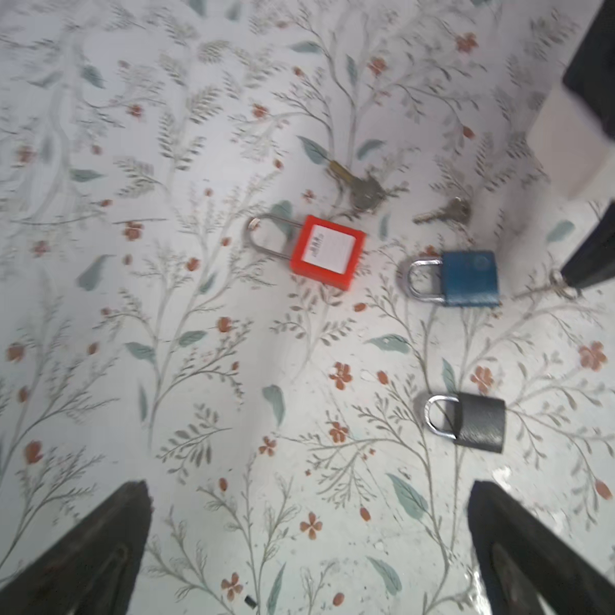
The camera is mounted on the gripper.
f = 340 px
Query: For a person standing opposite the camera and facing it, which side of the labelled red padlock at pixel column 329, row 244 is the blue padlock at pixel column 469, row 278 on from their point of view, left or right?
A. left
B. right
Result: A
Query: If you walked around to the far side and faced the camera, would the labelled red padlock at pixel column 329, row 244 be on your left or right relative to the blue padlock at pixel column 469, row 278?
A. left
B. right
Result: B
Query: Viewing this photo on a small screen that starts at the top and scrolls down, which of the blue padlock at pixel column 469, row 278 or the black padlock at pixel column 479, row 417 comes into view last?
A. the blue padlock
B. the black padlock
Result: B
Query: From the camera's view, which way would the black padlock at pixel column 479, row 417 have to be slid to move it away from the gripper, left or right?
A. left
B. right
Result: B
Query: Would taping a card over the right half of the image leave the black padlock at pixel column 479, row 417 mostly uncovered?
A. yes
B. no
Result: B
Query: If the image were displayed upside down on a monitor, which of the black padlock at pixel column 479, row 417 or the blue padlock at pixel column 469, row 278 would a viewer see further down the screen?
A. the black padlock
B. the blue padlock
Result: B
